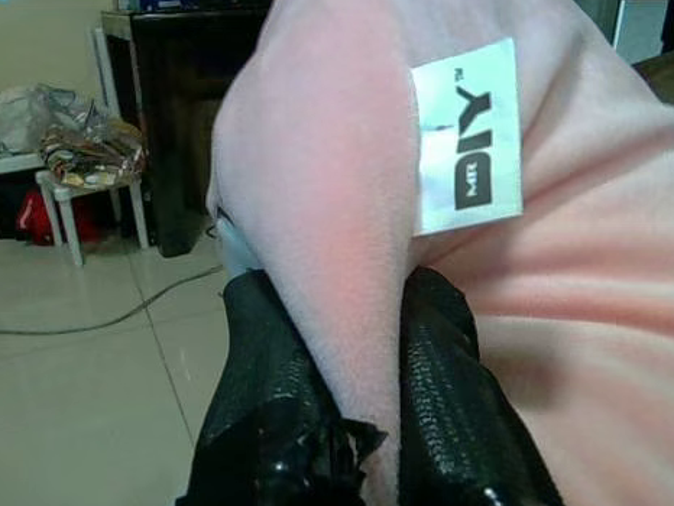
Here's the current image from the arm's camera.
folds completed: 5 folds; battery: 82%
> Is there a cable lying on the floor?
Yes, a cable runs across the tiled floor on the left.
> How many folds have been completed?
5 folds have been completed.
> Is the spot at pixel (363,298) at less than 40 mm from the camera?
No.
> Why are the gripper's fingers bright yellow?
They aren't yellow; they're black.
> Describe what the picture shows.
Two black gripper fingers are pinching a soft pink fabric item with a white tag, in a room with a tiled floor and a small white stool holding plastic bags.
